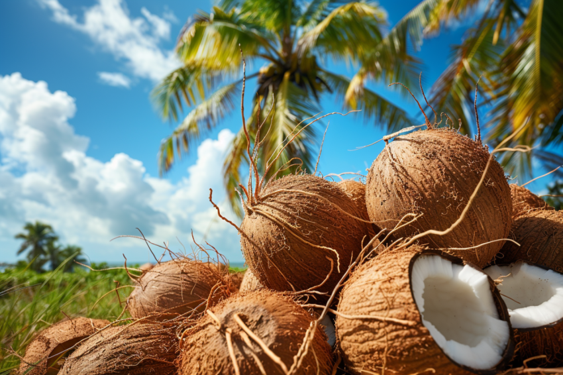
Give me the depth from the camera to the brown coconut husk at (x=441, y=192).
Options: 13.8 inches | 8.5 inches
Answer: 13.8 inches
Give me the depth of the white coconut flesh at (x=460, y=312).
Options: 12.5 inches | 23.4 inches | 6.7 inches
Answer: 12.5 inches
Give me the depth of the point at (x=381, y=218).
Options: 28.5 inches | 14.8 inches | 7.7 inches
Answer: 14.8 inches
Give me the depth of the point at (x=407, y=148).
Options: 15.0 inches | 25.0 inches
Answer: 15.0 inches
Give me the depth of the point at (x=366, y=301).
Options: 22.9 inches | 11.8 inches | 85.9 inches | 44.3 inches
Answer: 11.8 inches
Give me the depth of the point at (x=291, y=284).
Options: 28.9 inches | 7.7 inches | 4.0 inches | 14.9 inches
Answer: 14.9 inches
